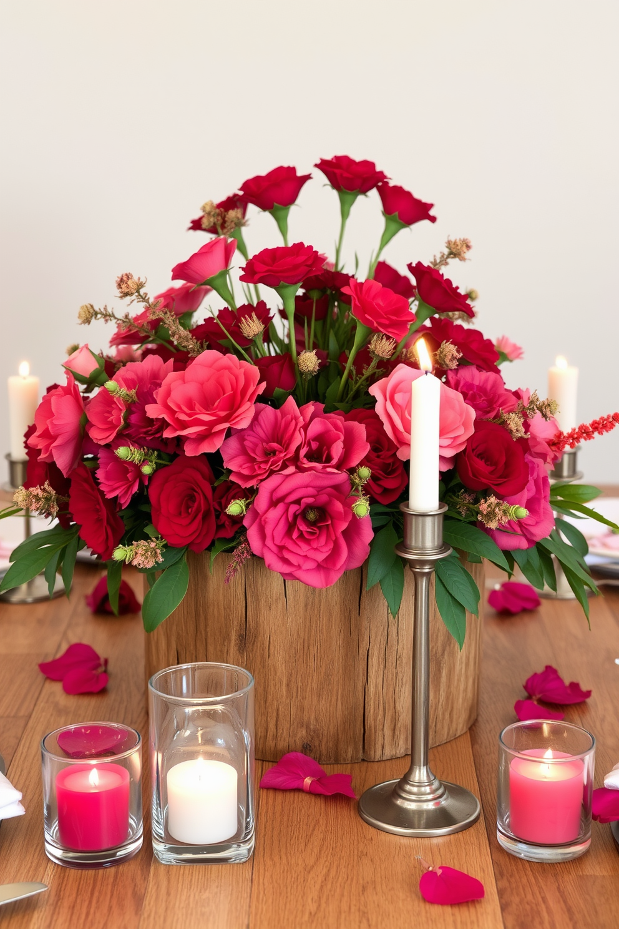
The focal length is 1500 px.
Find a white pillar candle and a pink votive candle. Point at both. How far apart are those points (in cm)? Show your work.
White pillar candle: at (423, 437), depth ≈ 112.8 cm
Pink votive candle: at (546, 797), depth ≈ 112.4 cm
Gap in the image plane ≈ 28.5 cm
Depth gap = 112.8 - 112.4 = 0.4 cm
Straight-line distance = √(gap in the image plane² + depth gap²) = √(28.5² + 0.4²) = 28.5 cm
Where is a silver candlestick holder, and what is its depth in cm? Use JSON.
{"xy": [419, 782], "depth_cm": 120.6}
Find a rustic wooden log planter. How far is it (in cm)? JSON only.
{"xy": [321, 658], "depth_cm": 128.0}
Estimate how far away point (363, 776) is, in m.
1.276
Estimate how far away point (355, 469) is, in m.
1.218
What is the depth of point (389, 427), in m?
1.202
